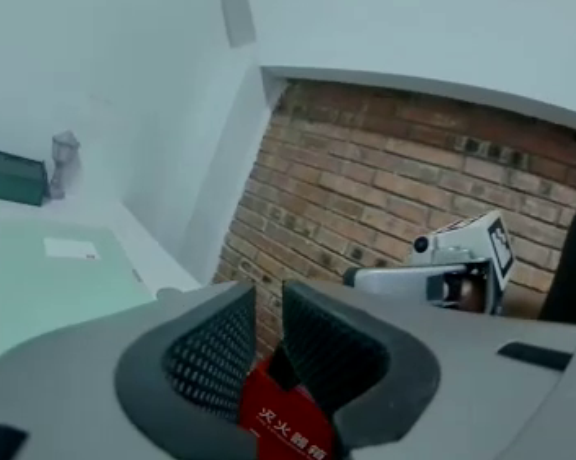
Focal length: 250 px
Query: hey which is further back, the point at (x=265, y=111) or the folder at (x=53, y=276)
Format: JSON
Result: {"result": "point at (x=265, y=111)"}
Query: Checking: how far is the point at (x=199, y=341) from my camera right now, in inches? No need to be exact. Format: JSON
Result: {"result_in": 3}
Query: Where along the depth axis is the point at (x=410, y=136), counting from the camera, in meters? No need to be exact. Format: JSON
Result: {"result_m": 0.68}
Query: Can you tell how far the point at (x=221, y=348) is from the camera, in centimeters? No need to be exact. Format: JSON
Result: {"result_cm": 9}
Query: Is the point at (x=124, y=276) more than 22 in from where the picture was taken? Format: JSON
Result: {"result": false}
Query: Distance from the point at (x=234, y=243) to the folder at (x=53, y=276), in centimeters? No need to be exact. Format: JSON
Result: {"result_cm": 71}
